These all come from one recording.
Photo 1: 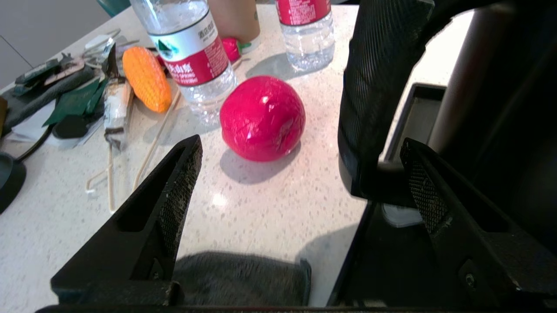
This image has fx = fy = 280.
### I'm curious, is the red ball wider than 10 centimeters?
nope

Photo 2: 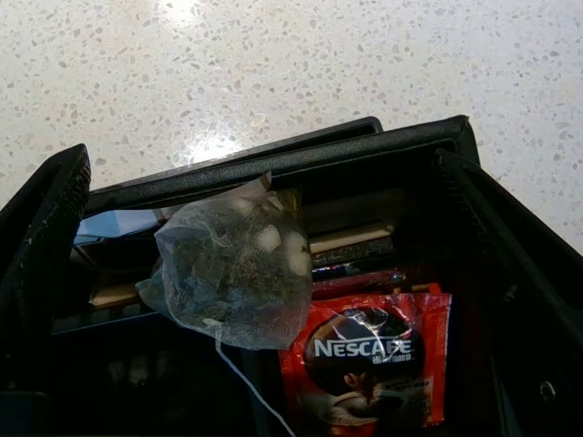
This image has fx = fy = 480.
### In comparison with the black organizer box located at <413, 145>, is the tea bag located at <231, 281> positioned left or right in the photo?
left

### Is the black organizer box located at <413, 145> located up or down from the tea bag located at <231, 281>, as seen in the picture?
up

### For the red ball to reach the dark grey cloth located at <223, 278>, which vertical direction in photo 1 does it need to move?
down

